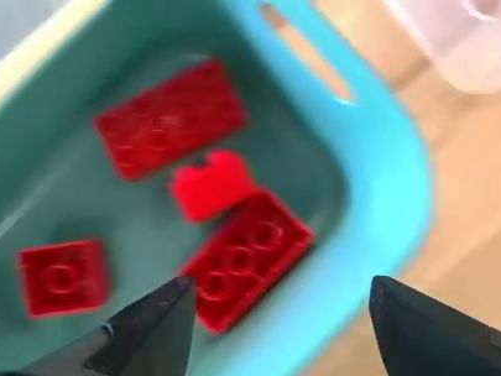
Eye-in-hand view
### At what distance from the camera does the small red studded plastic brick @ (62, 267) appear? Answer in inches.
7.1 in

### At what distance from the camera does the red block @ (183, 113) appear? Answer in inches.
7.3 in

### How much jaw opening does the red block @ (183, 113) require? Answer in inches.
1.3 in

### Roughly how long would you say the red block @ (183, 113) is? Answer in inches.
2.6 in

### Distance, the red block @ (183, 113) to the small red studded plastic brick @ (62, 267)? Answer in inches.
3.5 in

